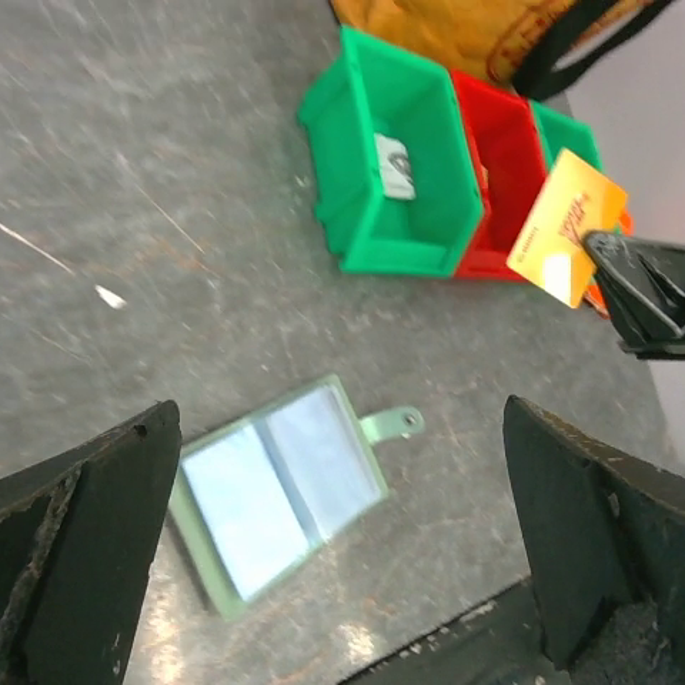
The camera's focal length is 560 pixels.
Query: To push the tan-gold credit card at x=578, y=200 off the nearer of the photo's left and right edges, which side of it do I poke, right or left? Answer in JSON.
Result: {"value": "left"}
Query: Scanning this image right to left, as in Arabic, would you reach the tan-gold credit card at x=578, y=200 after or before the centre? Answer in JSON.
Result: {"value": "before"}
